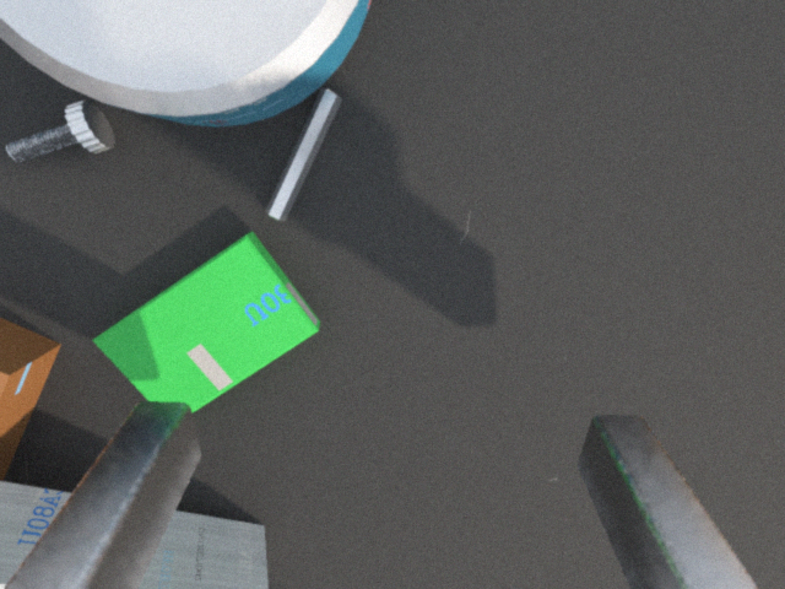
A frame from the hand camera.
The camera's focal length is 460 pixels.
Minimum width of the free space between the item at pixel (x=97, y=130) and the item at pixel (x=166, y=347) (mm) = 36
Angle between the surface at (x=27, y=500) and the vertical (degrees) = 0
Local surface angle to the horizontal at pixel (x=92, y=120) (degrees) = 89
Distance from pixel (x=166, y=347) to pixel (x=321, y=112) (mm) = 77
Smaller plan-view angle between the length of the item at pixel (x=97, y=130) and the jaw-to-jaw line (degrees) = 20
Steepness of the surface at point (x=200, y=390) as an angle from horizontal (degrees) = 0
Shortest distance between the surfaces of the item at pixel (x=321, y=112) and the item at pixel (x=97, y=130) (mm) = 41
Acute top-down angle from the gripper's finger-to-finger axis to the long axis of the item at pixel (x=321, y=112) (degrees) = 64
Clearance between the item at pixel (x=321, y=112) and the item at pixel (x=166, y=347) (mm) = 7
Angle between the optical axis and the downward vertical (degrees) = 16
